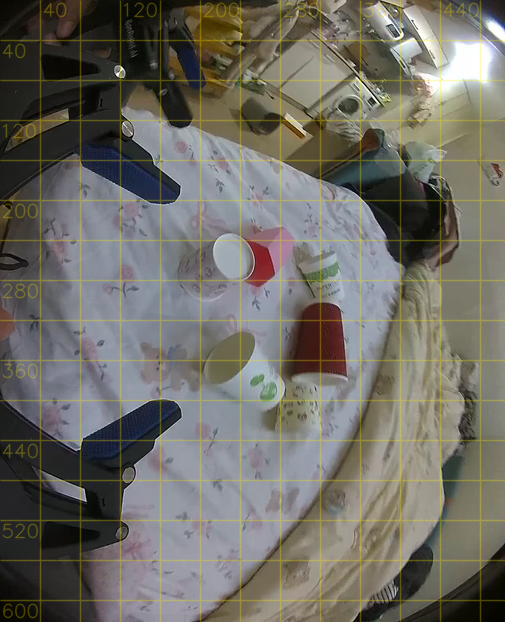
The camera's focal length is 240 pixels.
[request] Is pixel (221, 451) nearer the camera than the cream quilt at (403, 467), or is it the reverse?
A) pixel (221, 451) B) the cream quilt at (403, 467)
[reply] A)
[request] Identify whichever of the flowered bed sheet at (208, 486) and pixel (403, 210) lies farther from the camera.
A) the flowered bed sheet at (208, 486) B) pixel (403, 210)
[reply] B)
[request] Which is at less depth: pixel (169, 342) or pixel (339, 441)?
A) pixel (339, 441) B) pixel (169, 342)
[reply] B)
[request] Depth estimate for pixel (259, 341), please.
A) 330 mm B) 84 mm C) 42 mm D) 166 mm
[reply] A)
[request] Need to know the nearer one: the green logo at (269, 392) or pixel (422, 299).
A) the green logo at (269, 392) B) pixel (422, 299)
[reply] A)
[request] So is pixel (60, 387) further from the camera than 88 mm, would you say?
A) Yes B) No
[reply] A)
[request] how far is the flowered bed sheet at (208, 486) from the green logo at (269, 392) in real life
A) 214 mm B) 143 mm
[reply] B)
